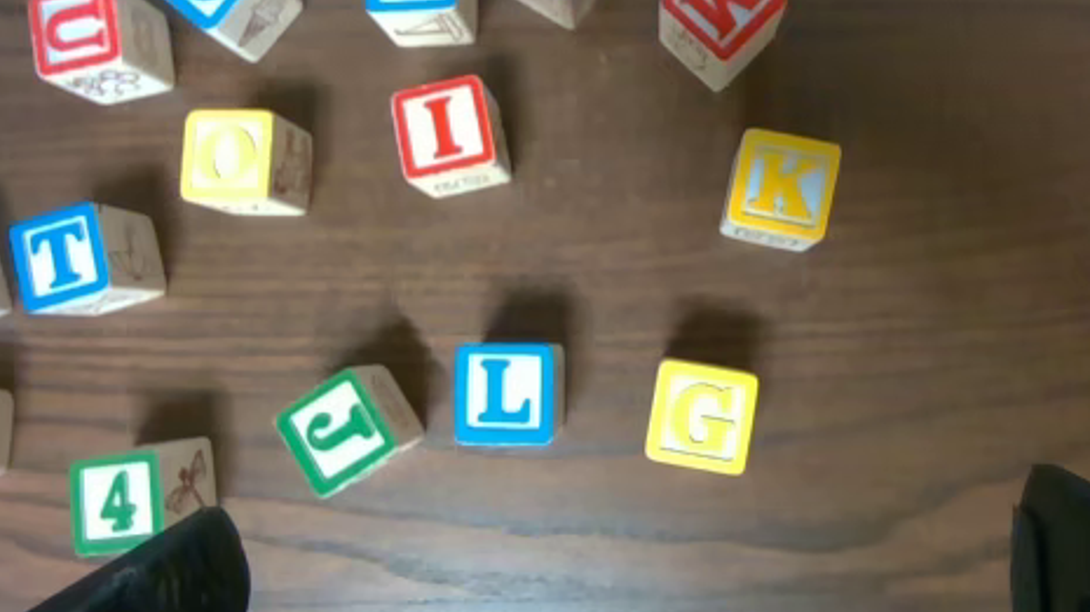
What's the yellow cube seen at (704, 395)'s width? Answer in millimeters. 30 mm
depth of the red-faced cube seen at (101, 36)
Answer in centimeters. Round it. 25 cm
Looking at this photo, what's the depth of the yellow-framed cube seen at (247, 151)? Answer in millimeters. 245 mm
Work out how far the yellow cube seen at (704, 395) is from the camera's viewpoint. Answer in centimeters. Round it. 23 cm
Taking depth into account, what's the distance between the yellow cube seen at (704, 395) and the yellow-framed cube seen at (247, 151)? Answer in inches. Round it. 6 in
